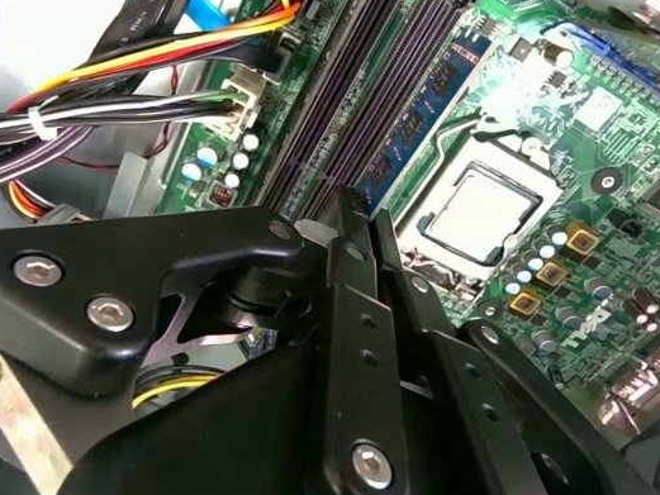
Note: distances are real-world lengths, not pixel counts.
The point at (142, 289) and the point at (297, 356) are 2.9cm apart.
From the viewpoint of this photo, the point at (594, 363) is 25.2cm away.
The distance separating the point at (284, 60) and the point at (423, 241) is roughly 9.4cm.
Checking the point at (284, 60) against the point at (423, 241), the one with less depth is the point at (284, 60).
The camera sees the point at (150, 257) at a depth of 8.8cm.
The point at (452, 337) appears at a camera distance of 11.6cm.
